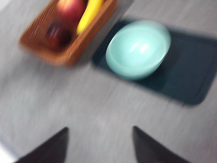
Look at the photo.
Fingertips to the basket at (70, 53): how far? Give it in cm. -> The Euclidean distance from the gripper fingertips to the basket at (70, 53) is 30.6 centimetres.
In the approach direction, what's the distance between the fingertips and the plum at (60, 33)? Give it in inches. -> Ignoring sideways offset, the plum at (60, 33) is ahead of the fingertips along the tool axis by 14.5 inches.
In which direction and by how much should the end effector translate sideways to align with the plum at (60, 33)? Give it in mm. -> The lateral move that lines the hand up with the plum at (60, 33) is 103 millimetres left.
